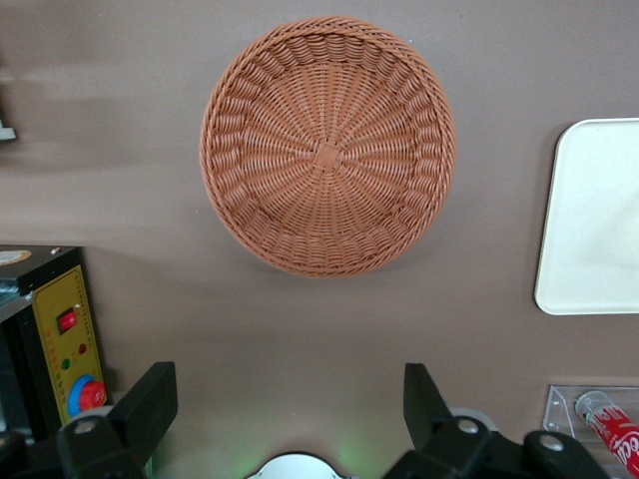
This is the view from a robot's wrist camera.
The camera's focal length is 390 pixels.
**Question:** The basket near (x=328, y=160) from the black control box near (x=66, y=349), distance (inches)?
**Answer:** 16.5

**Question:** What depth does the camera see point (x=566, y=383) at (inches)?
**Answer:** 23.4

**Question:** Kindly provide the distance between point (x=450, y=381) and the tray near (x=594, y=221). Report lengths in inches.
**Answer:** 12.0

**Question:** Tell me the distance from the viewpoint to the tray near (x=594, y=221). Report lengths in inches.
**Answer:** 20.1

**Question:** Depth estimate for the basket near (x=328, y=160), please. Report lengths in inches.
**Answer:** 19.1

**Question:** What's the distance to point (x=366, y=231) from the camera position (inches)?
**Answer:** 19.9

